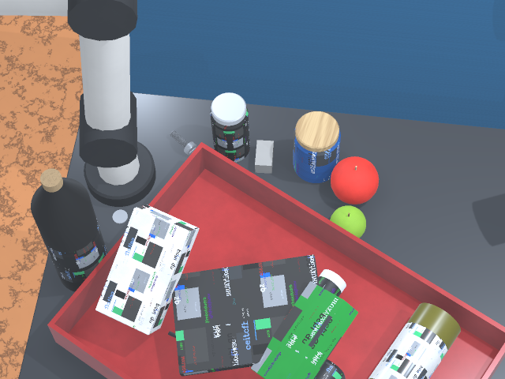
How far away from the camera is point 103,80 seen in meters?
1.662

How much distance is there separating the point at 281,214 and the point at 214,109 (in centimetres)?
21.2

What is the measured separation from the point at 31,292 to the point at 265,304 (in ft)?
4.019

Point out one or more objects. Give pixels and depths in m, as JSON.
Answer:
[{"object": "box", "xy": [147, 268], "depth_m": 1.761}]

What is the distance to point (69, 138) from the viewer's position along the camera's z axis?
3071 mm

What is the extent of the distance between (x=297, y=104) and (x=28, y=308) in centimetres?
94.2

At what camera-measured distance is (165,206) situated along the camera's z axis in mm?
1919

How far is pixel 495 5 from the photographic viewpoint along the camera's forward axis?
77.87 inches

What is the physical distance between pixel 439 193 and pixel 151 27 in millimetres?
636

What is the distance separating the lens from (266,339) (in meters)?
1.761

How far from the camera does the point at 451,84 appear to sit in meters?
2.201

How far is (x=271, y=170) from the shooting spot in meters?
1.971

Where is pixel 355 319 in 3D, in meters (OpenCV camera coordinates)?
(0.166, 0.209, 1.846)

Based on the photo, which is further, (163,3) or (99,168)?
(163,3)

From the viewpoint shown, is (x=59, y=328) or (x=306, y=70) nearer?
(x=59, y=328)

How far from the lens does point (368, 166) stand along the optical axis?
74.94 inches

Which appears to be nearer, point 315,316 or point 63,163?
point 315,316

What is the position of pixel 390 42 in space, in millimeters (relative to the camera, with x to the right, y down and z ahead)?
(253, -271, 2110)
